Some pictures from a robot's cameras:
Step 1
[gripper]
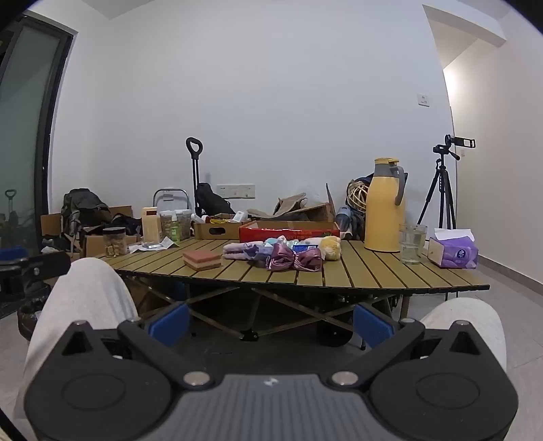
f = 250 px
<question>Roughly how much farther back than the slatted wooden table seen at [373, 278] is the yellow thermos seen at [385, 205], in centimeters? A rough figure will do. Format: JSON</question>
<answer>{"estimate_cm": 20}</answer>
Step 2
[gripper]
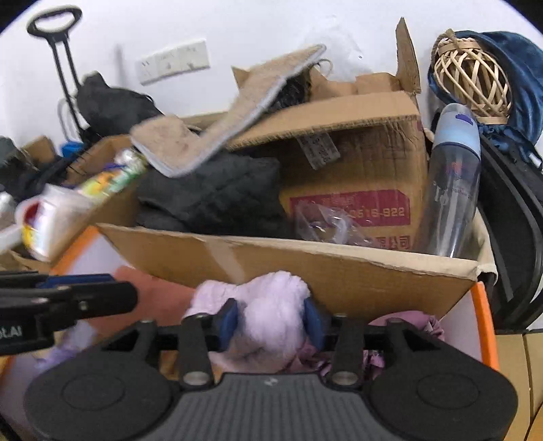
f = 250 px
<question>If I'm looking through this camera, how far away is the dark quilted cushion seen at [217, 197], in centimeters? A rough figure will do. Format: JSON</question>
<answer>{"estimate_cm": 20}</answer>
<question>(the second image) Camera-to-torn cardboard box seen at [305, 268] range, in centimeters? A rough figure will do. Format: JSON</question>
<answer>{"estimate_cm": 16}</answer>
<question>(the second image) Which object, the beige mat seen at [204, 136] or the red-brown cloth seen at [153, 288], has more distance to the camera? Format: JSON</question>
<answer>{"estimate": "beige mat"}</answer>
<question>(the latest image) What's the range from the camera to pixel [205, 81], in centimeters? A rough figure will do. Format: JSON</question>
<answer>{"estimate_cm": 58}</answer>
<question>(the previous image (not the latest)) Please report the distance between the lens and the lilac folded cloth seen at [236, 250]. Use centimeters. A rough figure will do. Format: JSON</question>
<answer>{"estimate_cm": 69}</answer>
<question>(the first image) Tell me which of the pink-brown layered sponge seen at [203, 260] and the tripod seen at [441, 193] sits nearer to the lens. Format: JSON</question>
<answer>{"estimate": "pink-brown layered sponge"}</answer>
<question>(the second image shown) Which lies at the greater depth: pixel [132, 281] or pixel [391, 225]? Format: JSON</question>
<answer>{"estimate": "pixel [391, 225]"}</answer>
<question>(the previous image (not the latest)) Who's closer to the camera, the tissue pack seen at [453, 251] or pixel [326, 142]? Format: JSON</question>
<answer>{"estimate": "tissue pack seen at [453, 251]"}</answer>
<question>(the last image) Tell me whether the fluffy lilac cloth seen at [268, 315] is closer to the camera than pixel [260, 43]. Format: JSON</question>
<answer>{"estimate": true}</answer>
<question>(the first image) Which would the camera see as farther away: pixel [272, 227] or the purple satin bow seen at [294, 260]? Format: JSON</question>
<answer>{"estimate": "pixel [272, 227]"}</answer>
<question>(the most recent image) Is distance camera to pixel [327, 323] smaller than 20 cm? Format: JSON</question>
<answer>{"estimate": true}</answer>
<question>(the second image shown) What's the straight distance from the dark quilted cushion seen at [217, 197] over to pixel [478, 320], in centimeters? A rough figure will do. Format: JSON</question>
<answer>{"estimate_cm": 21}</answer>
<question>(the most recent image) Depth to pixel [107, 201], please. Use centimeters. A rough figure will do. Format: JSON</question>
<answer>{"estimate_cm": 25}</answer>
